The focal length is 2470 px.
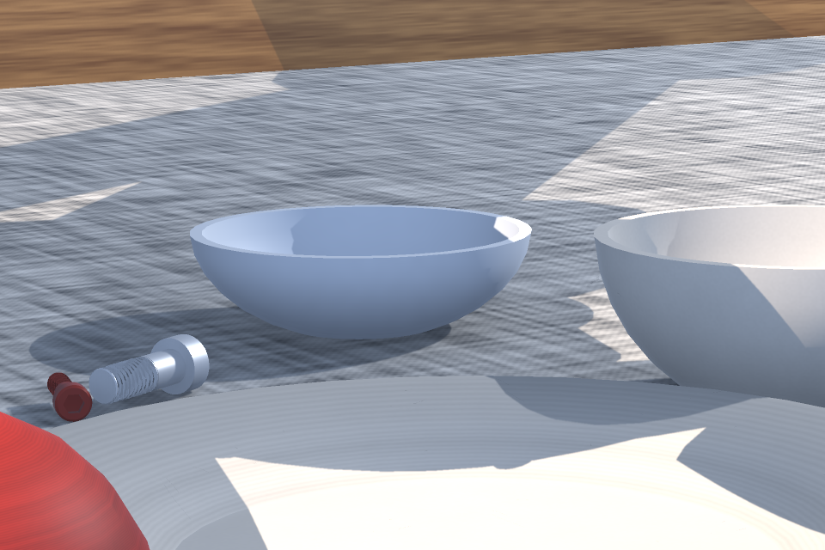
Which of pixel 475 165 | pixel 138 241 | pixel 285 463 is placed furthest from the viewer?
pixel 475 165

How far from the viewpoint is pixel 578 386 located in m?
0.473

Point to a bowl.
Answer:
[361, 281]

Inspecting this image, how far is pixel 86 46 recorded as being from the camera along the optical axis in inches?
48.16

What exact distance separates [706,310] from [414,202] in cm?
33.4

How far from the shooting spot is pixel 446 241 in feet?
2.085

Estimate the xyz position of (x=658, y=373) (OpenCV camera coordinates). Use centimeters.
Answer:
(5.5, 2.2, 55.2)

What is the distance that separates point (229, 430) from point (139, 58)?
2.653 feet

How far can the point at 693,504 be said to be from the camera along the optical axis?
428mm

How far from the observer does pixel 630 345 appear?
0.583 metres

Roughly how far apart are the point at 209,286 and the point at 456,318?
96 millimetres

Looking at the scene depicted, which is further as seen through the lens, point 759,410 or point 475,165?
point 475,165

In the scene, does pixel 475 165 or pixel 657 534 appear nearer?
pixel 657 534

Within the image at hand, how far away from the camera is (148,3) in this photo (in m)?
1.239

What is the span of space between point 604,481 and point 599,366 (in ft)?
0.393

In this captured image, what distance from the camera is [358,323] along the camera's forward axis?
1.895 feet

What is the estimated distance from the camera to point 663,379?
54.5 cm

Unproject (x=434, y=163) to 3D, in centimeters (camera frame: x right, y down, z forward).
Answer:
(0.8, -4.1, 91.2)
